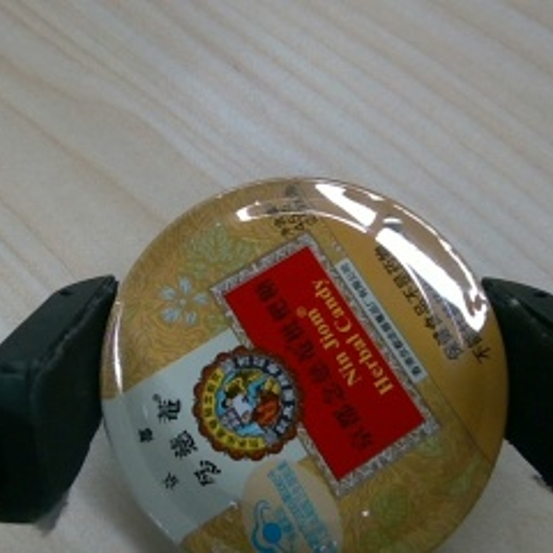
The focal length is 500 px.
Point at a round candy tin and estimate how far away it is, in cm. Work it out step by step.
Pixel: (305, 376)
Edge pixels: (104, 365), (503, 365)
Apparent size = 503 − 104 = 399 px
Actual size ≈ 6.0 cm
Distance = focal length × actual size / apparent size = 500 × 6.0 / 399 = 7.5 cm
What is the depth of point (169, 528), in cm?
7.0
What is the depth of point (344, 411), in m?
0.074
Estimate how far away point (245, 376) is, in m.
0.074
